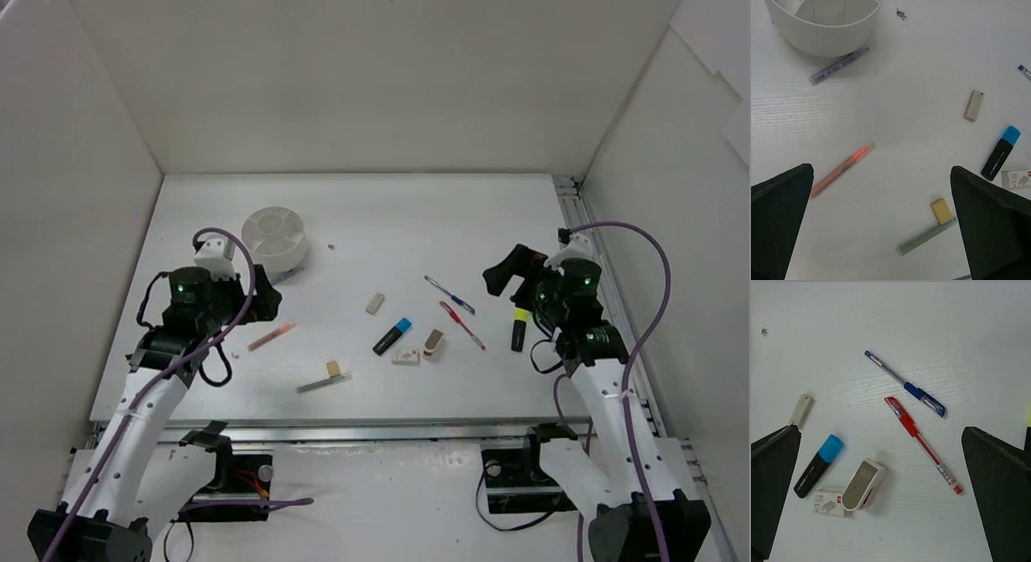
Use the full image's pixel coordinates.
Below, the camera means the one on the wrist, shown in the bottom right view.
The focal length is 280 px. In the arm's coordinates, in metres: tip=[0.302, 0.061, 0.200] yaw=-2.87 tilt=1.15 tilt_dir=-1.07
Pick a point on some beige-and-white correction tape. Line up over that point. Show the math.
Beige-and-white correction tape: pixel (862, 484)
Spot straight below the gripper: (960, 446)
Gap right in the image ≈ -0.111 m
Gap up in the image ≈ -0.044 m
Image right, in the arm's axes = (cos(yaw), sin(yaw)) = (cos(-2.87), sin(-2.87)) = (-0.963, -0.268)
Image up, in the arm's axes = (-sin(yaw), cos(yaw)) = (0.268, -0.963)
Move = gap right * image right + gap up * image up = -0.111 * (-0.963, -0.268) + (-0.044) * (0.268, -0.963) = (0.095, 0.072) m
New position = tip + move = (0.302, 0.061) + (0.095, 0.072) = (0.397, 0.133) m
Length of the move = sqrt(0.095^2 + 0.072^2) = 0.119 m
Already lined up (within 0.02 m)? 0.119 >= 0.02, so no
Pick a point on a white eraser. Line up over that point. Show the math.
White eraser: pixel (828, 501)
Spot straight below the gripper: (960, 446)
Gap right in the image ≈ -0.177 m
Gap up in the image ≈ -0.070 m
Image right, in the arm's axes = (cos(yaw), sin(yaw)) = (cos(-2.87), sin(-2.87)) = (-0.963, -0.268)
Image up, in the arm's axes = (-sin(yaw), cos(yaw)) = (0.268, -0.963)
Move = gap right * image right + gap up * image up = -0.177 * (-0.963, -0.268) + (-0.070) * (0.268, -0.963) = (0.152, 0.115) m
New position = tip + move = (0.302, 0.061) + (0.152, 0.115) = (0.454, 0.176) m
Length of the move = sqrt(0.152^2 + 0.115^2) = 0.191 m
Already lined up (within 0.02 m)? 0.191 >= 0.02, so no
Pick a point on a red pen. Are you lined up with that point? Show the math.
Red pen: pixel (923, 443)
Spot straight below the gripper: (960, 446)
Gap right in the image ≈ -0.042 m
Gap up in the image ≈ 0.005 m
Image right, in the arm's axes = (cos(yaw), sin(yaw)) = (cos(-2.87), sin(-2.87)) = (-0.963, -0.268)
Image up, in the arm's axes = (-sin(yaw), cos(yaw)) = (0.268, -0.963)
Move = gap right * image right + gap up * image up = -0.042 * (-0.963, -0.268) + 0.005 * (0.268, -0.963) = (0.042, 0.006) m
New position = tip + move = (0.302, 0.061) + (0.042, 0.006) = (0.344, 0.067) m
Length of the move = sqrt(0.042^2 + 0.006^2) = 0.042 m
Lined up (within 0.02 m)? 0.042 >= 0.02, so no
